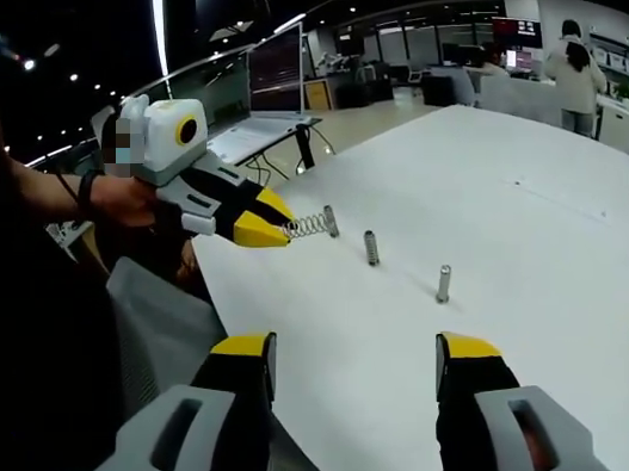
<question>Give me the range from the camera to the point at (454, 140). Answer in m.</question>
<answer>0.619 m.</answer>
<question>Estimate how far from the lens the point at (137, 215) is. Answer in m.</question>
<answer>0.226 m.</answer>
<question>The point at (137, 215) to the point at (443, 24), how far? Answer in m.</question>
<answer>6.017 m.</answer>
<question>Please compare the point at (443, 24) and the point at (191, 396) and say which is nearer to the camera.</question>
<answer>The point at (191, 396).</answer>
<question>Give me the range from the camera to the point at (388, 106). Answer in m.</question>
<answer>4.184 m.</answer>
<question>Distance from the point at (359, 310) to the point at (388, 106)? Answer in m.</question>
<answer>4.813 m.</answer>
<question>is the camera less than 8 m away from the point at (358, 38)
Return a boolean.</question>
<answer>True</answer>
